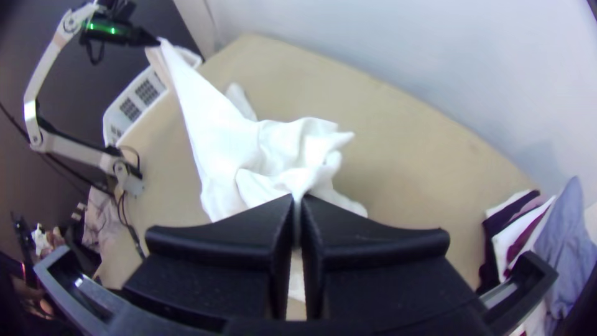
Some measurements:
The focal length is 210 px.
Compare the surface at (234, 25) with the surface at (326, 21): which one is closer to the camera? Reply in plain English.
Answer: The surface at (326, 21) is in front.
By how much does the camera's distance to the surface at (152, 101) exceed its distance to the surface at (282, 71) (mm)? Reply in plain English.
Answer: 342 millimeters, approximately.
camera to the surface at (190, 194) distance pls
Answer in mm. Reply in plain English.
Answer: The depth is 445 millimeters.
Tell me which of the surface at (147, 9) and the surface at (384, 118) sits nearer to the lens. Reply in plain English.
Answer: I'd say the surface at (384, 118).
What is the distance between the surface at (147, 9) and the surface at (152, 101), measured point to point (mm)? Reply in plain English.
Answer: I'd say 806 millimeters.
